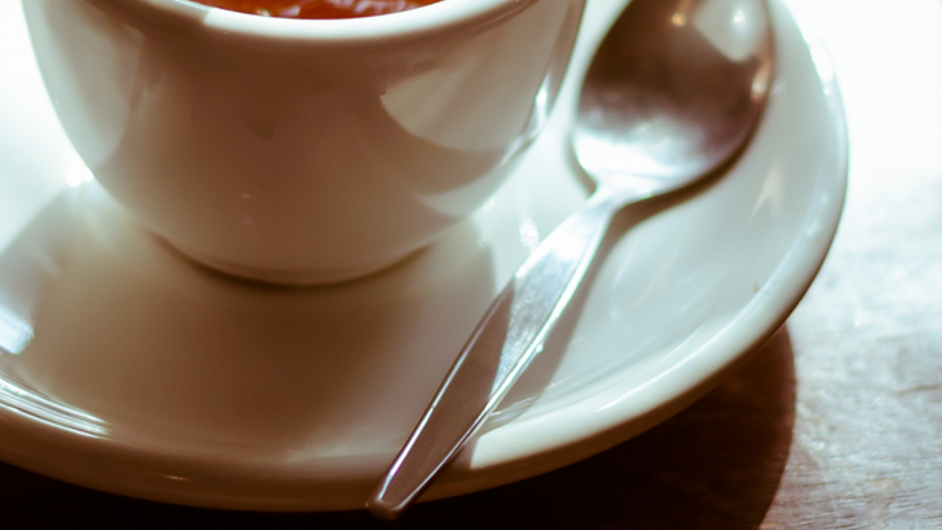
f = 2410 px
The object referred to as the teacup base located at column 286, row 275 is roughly four centimetres long.
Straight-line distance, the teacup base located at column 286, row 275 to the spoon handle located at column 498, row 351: three centimetres.
